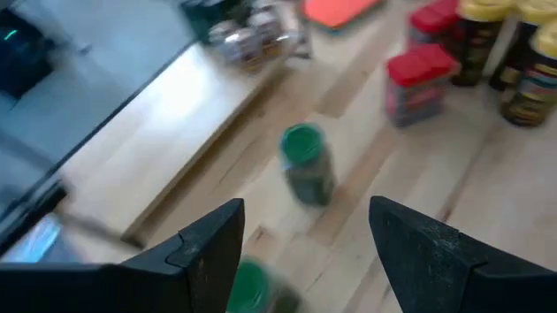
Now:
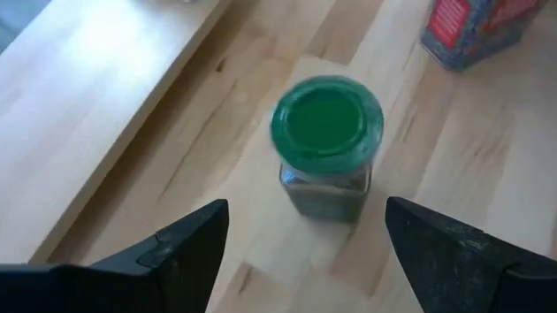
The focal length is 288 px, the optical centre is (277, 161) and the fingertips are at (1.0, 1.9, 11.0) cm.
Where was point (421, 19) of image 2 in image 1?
[381, 98]
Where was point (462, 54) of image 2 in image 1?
[400, 119]
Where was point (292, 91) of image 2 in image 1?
[292, 127]
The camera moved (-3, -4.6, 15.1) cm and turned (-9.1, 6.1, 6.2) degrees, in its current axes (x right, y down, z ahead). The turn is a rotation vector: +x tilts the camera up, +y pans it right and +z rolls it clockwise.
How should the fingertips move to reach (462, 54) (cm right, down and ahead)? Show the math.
Match in image 1: (400, 119)
Lens distortion: small
Corrected for the turn = (400, 119) rotated by (9.1, -6.1, -6.2) degrees = (362, 62)
Shift in x = 362 - 462 = -100 px
Pixels from centre = 362 - 277 = 85 px
Depth = (focal length * move right - pixels from centre * move ahead) / shift = (288 * (-3) - 85 * 15.1) / (-100) = (-864 - 1283.5) / (-100) = -2147.5 / (-100) = 21.5 cm
Right of the camera ≈ 14.1 cm
Down from the camera ≈ -8.1 cm
Offset = (right, down, depth) - fingertips = (14.1, -8.1, 21.5) - (1.0, 1.9, 11.0) = (13.1, -10.0, 10.5) cm
Is that point where the fingertips would close? no
